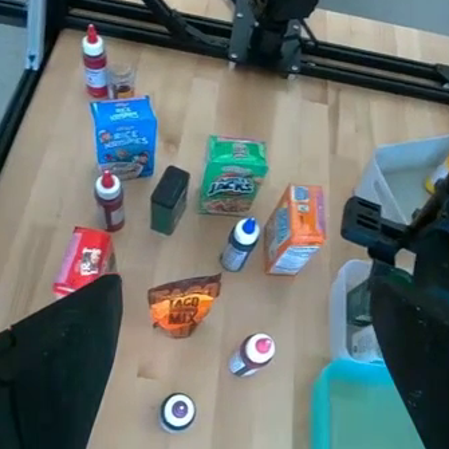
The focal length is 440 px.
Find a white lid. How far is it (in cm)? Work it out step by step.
Pixel: (177, 406)
Endpoints: (178, 393), (178, 426)
Size in the image = 426 - 393 = 33 px
Physical size ~ 2.9 cm
Depth = focal length * physical size / size in the image = 440 * 2.9 / 33 = 38.7 cm
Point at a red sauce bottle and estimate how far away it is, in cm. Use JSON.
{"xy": [109, 185], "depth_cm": 50.3}
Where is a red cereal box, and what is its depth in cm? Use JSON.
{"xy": [91, 258], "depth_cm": 43.3}
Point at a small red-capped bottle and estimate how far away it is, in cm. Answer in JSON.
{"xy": [91, 43], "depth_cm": 60.5}
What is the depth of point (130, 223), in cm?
59.6
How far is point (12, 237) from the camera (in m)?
0.564
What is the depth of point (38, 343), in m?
0.069
